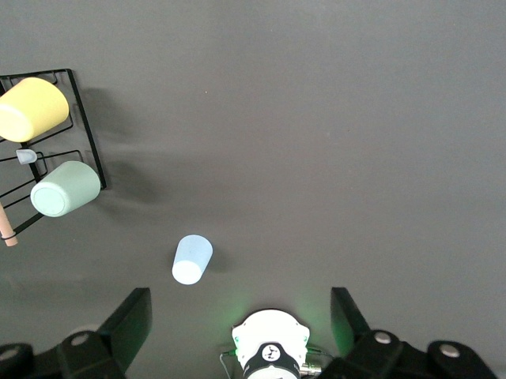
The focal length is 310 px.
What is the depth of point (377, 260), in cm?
67.5
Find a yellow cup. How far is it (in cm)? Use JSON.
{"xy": [34, 106], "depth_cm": 42.6}
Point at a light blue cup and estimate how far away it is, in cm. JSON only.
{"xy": [71, 185], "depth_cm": 46.8}
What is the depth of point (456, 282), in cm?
69.6
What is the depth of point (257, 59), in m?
0.516
